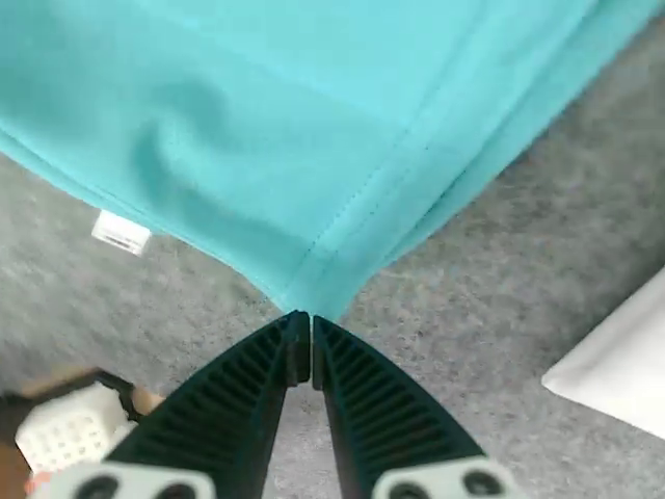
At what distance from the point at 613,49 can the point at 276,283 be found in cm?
12.0

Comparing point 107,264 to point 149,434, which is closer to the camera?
point 149,434

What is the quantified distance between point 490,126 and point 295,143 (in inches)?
2.25

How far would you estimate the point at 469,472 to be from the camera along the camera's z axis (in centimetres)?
7.4

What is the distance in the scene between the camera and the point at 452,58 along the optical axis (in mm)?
128

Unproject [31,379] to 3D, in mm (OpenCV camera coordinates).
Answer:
(-144, 66, 230)

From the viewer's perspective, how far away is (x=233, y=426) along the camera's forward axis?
0.292 feet

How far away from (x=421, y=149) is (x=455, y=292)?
0.209 feet

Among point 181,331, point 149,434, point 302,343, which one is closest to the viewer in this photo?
point 149,434

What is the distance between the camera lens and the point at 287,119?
5.61 inches

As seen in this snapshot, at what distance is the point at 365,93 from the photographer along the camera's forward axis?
136mm

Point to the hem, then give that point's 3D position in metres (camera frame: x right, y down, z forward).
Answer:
(343, 234), at (0.005, -0.003, 0.155)

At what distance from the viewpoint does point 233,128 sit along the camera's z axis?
14.6 centimetres

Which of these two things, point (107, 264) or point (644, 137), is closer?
point (644, 137)

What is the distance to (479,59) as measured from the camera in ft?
0.41

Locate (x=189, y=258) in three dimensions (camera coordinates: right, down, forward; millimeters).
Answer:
(-53, 5, 182)

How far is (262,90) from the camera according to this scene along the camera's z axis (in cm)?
14.0

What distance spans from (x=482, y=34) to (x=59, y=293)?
186mm
